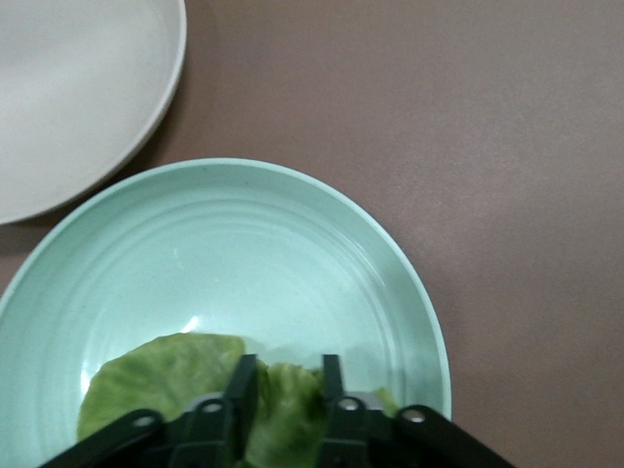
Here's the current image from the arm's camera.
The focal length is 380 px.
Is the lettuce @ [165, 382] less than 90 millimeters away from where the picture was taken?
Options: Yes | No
No
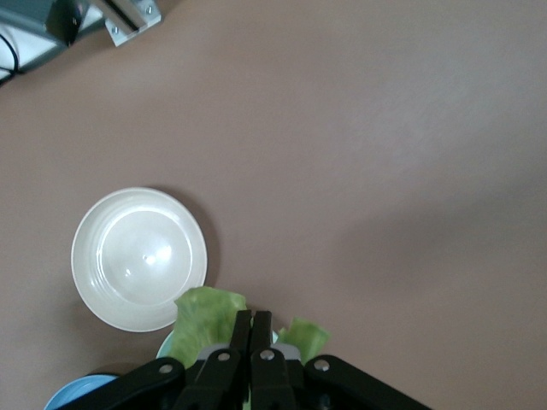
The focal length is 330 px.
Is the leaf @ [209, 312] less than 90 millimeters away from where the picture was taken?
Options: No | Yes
No
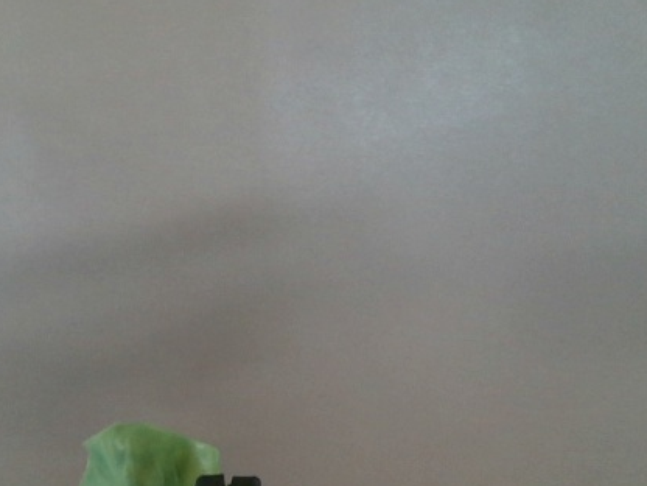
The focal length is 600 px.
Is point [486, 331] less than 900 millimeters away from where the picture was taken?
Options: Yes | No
Yes
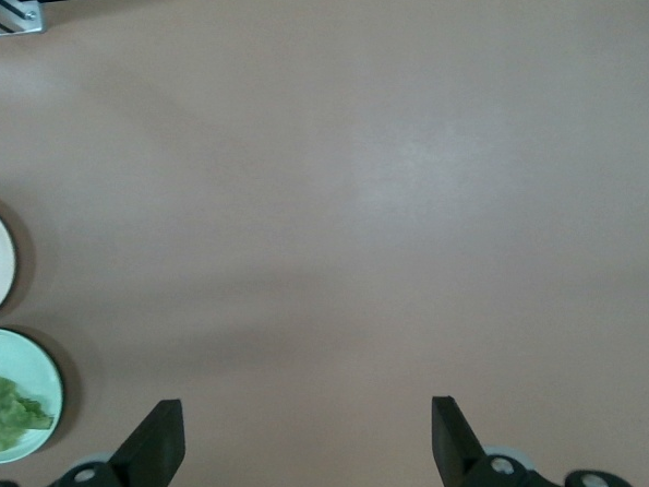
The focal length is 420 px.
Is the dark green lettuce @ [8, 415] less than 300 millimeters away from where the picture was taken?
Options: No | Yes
No
